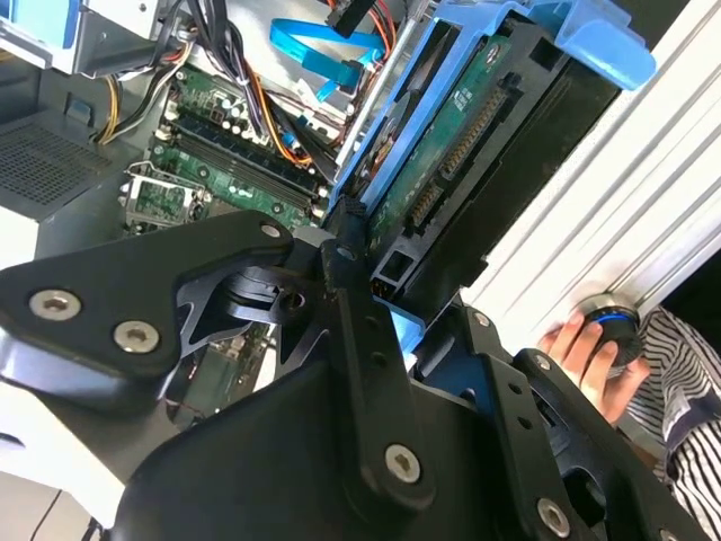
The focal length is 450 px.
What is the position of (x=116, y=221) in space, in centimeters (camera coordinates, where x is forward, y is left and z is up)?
(42.9, 23.5, 4.4)

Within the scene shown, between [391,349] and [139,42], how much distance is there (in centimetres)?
29.9

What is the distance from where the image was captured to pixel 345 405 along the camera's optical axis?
0.243 feet

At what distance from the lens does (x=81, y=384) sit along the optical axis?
6.3cm

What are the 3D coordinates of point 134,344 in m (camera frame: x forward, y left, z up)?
(0.067, 0.034, -0.012)

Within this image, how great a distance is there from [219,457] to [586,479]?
0.082 metres

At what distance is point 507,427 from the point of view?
8.4 centimetres

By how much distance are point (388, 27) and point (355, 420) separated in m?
0.269

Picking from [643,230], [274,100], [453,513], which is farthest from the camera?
[643,230]

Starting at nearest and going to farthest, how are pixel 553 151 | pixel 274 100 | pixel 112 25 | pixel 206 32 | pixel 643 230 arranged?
pixel 553 151
pixel 112 25
pixel 206 32
pixel 274 100
pixel 643 230

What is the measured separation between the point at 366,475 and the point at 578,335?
47.7 centimetres

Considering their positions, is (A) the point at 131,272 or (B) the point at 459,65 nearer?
(A) the point at 131,272

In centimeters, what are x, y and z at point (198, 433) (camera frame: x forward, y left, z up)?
(6.4, 2.3, -2.4)

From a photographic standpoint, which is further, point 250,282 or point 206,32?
point 206,32

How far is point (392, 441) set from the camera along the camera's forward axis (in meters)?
0.068

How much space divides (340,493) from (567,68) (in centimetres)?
9.4

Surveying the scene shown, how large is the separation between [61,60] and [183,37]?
0.115m

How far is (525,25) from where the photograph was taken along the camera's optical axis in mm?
100

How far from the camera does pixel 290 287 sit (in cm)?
11.0

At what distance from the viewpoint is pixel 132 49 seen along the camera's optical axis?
28.3 cm

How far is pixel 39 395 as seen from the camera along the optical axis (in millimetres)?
63

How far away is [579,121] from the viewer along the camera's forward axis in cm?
9.9
